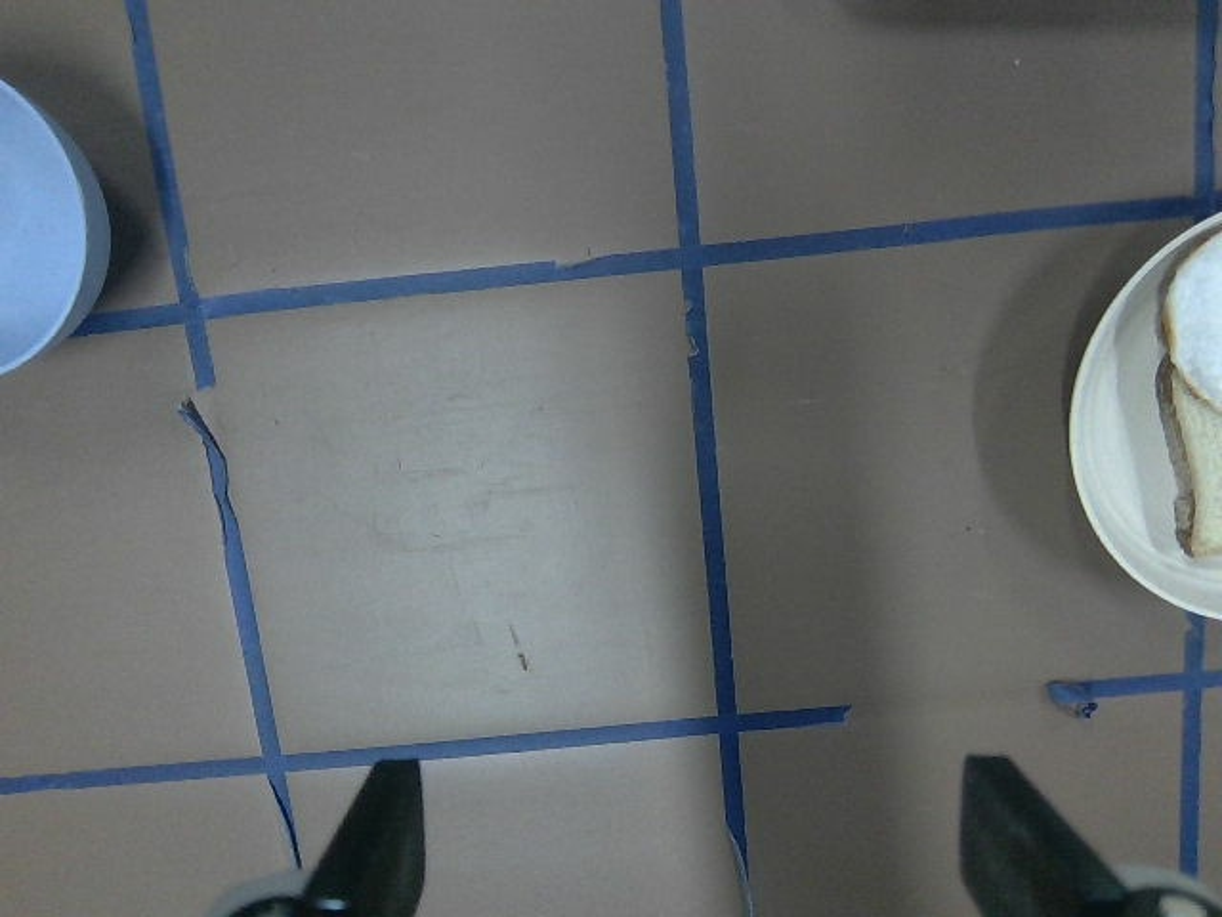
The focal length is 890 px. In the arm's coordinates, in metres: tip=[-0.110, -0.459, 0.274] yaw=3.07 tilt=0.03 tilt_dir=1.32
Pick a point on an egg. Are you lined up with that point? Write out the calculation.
Egg: pixel (1190, 354)
Where the gripper would land: (647, 496)
Offset right in the image ≈ 0.247 m
Offset up in the image ≈ 0.066 m
Image right, in the arm's axes = (cos(yaw), sin(yaw)) = (cos(3.07), sin(3.07)) = (-0.997, 0.072)
Image up, in the arm's axes = (-sin(yaw), cos(yaw)) = (-0.072, -0.997)
Move = offset right · image right + offset up · image up = 0.247 · (-0.997, 0.072) + 0.066 · (-0.072, -0.997) = (-0.251, -0.048) m
Goal = tip + move = (-0.110, -0.459) + (-0.251, -0.048) = (-0.361, -0.507) m
Distance to move = √((-0.251)² + (-0.048)²) = 0.256 m
Lined up (within 0.02 m)? 0.256 ≥ 0.02, so no
